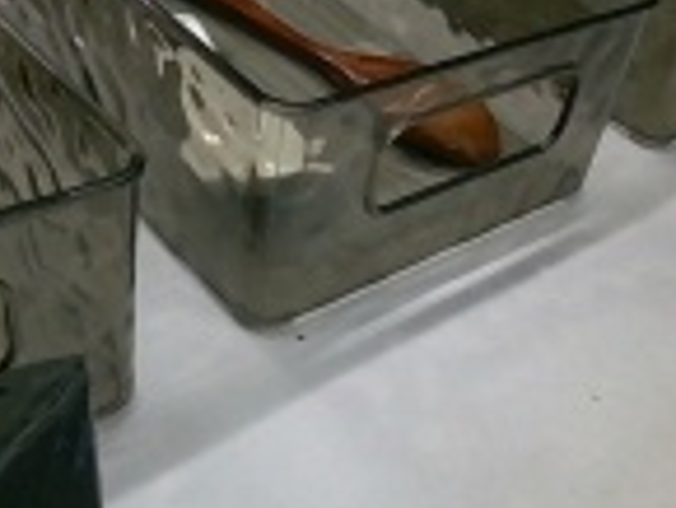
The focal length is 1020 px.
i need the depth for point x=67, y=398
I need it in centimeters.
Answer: approx. 8.8 centimeters
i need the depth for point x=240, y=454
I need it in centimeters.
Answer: approx. 26.1 centimeters
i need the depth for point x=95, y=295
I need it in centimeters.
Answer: approx. 23.2 centimeters
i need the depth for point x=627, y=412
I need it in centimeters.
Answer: approx. 29.0 centimeters
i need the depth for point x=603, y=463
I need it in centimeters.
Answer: approx. 27.4 centimeters
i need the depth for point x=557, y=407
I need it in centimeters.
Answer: approx. 28.8 centimeters
